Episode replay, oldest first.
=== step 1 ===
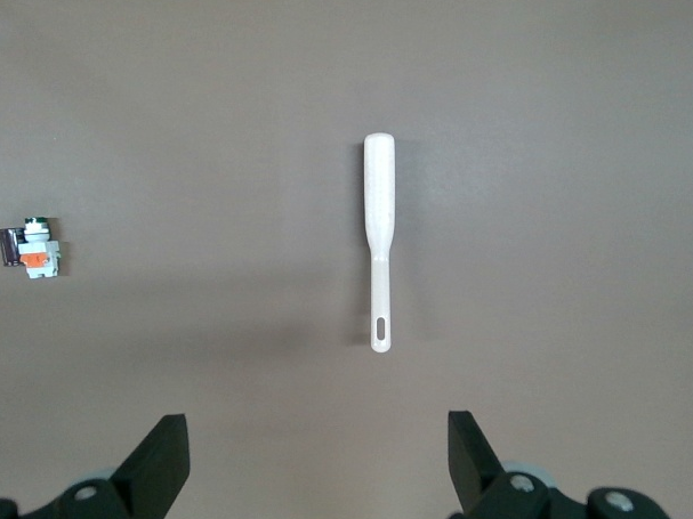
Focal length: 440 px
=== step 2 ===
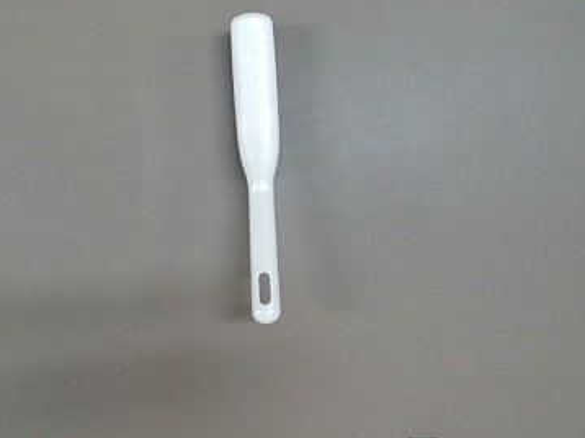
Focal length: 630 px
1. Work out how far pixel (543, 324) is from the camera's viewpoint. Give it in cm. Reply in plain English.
The depth at pixel (543, 324) is 63.8 centimetres.
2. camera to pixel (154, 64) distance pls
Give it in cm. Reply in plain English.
The distance from the camera to pixel (154, 64) is 61.0 centimetres.
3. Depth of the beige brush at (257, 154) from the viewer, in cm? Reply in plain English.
The beige brush at (257, 154) is at a depth of 56.7 centimetres.
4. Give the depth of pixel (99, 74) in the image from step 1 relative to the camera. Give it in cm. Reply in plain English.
The photo places pixel (99, 74) in the image from step 1 at a depth of 59.6 centimetres.
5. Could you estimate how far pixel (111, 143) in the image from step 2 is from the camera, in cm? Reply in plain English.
Measured from the camera, pixel (111, 143) in the image from step 2 is 61.2 centimetres away.
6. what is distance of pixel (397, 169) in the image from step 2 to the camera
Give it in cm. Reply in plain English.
From the lens, pixel (397, 169) in the image from step 2 is about 62.4 centimetres away.
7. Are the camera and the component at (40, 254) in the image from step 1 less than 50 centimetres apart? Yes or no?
No.
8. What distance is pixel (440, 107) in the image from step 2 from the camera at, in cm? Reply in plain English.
Pixel (440, 107) in the image from step 2 has a depth from the camera of 62.3 centimetres.
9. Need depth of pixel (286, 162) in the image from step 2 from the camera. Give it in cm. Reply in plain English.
Pixel (286, 162) in the image from step 2 is at a depth of 61.9 centimetres.
